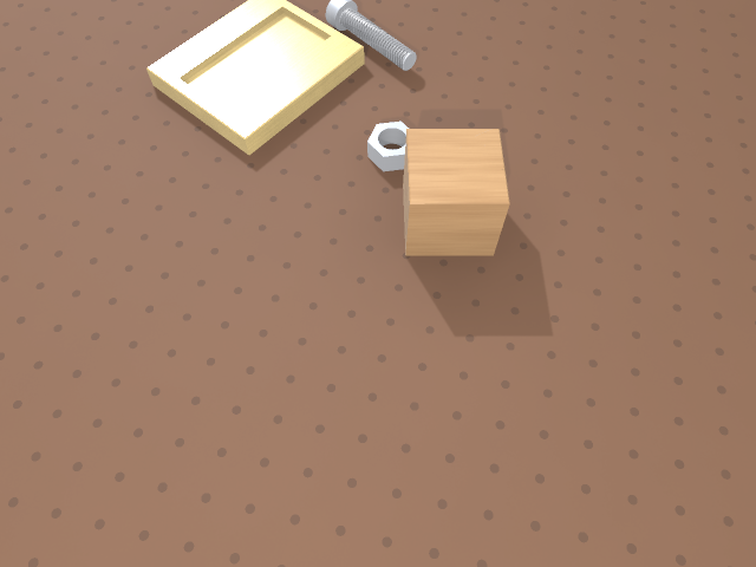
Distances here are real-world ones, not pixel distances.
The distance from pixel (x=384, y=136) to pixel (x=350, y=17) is 7.6 cm.
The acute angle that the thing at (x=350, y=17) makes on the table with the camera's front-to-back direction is 44 degrees.
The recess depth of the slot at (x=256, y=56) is 0.4 cm.
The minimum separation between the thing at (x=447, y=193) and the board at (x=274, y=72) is 6.4 cm.
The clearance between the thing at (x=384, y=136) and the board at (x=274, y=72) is 3.7 cm.
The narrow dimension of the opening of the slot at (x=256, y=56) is 3.4 cm.
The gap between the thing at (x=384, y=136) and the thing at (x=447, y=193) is 0.9 cm.
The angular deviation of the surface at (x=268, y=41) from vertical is 90 degrees.
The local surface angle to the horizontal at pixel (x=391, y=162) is 89 degrees.
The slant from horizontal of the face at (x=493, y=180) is 0 degrees.
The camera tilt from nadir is 29 degrees.
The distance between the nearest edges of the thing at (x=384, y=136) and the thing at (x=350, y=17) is 3.8 cm.
